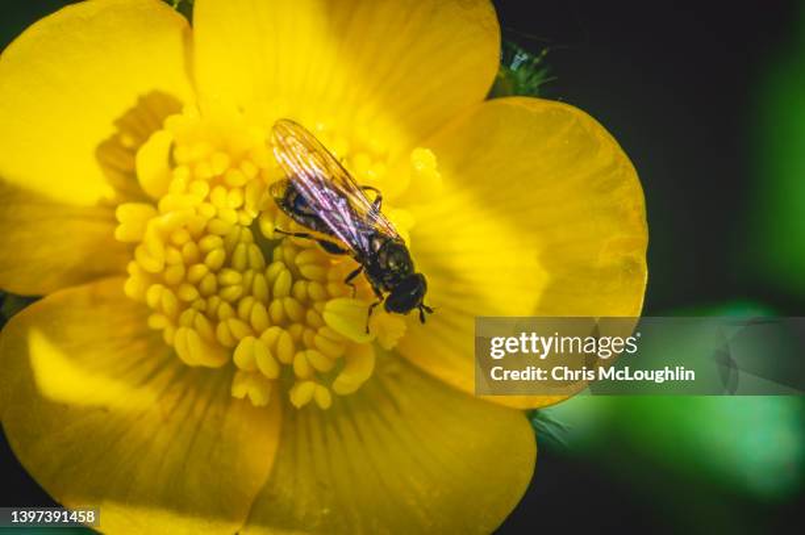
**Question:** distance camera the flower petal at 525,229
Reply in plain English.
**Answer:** Looks like 6.9 cm.

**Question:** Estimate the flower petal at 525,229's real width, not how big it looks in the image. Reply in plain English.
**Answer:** About 1.1 cm, judging by the image.

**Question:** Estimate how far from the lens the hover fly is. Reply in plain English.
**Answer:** It's 6.7 cm away.

